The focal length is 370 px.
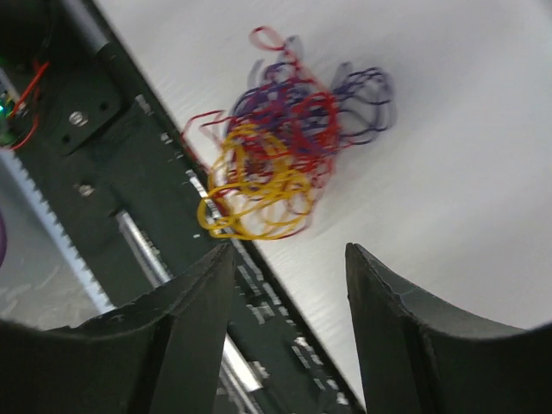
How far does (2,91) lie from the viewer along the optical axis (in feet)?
0.994

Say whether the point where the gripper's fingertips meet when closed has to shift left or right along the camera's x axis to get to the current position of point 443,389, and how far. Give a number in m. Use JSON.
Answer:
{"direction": "right", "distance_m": 0.021}

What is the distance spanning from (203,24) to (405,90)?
15.0 centimetres

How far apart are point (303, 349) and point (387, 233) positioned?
0.102 meters

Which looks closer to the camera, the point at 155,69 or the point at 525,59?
the point at 525,59

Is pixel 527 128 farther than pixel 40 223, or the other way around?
pixel 40 223

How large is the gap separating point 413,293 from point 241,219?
0.617 feet

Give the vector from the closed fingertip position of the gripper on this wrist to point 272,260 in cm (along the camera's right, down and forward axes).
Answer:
(-0.7, 2.0, 11.7)

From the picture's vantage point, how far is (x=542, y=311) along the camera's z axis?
8.97 inches

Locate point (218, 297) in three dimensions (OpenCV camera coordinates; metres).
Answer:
(-0.018, 0.028, 0.117)

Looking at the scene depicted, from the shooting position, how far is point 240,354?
27.4 cm

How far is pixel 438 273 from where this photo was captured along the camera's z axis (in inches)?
9.50

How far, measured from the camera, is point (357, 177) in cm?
25.0

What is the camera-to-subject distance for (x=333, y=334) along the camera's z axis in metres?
0.259

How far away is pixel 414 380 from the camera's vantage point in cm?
6.5

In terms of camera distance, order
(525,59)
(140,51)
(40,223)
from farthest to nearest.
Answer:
1. (40,223)
2. (140,51)
3. (525,59)

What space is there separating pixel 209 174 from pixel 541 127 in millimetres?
221

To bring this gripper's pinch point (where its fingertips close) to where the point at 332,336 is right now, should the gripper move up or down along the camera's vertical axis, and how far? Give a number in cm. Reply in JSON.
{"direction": "down", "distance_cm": 7.4}

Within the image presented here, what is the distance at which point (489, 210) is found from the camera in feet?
0.762

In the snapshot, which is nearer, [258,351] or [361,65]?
[361,65]

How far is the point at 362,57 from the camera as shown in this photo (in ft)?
0.804

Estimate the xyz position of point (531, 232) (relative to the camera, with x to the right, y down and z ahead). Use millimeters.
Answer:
(161, 16, 227)

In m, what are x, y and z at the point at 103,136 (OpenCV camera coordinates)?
(-0.131, -0.053, 0.288)

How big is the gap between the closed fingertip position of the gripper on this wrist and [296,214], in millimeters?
105

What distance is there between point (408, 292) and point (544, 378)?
0.187 feet

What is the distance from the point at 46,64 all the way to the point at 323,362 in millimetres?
300

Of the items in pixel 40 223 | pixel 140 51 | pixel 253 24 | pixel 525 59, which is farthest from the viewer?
pixel 40 223
